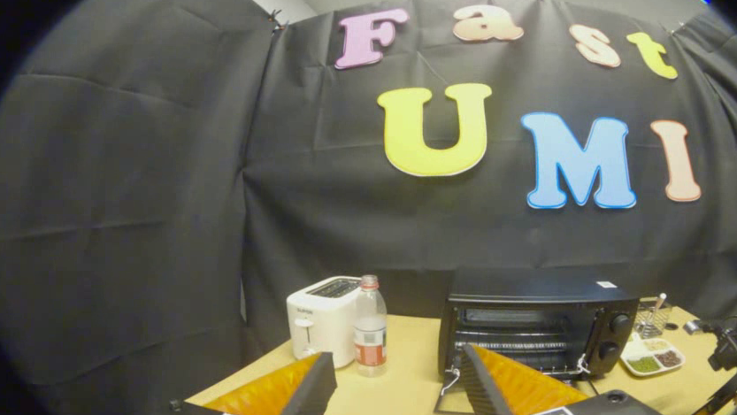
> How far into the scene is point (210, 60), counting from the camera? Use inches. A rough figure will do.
Approx. 32 inches.
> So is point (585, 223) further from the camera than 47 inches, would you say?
Nope.
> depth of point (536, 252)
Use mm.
Approx. 676 millimetres.
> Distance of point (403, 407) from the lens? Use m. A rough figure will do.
Approx. 0.37 metres.
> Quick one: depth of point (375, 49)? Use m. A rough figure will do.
Approx. 0.94 metres.
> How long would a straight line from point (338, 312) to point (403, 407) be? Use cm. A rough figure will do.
Approx. 24 centimetres.
